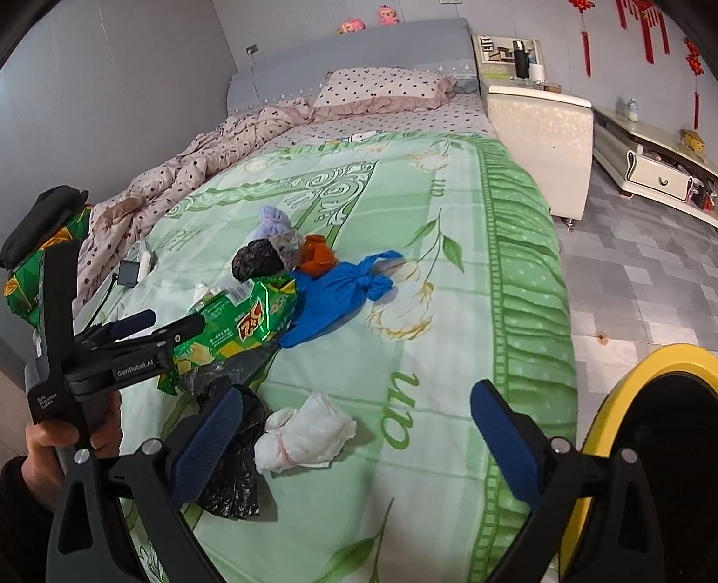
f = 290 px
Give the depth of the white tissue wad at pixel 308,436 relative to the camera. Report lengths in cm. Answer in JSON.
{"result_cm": 17.1}
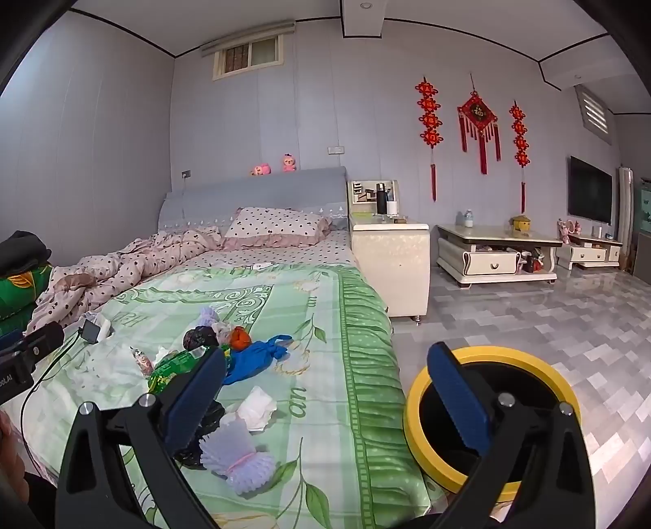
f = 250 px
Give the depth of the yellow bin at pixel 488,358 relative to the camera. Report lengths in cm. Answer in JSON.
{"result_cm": 34.2}
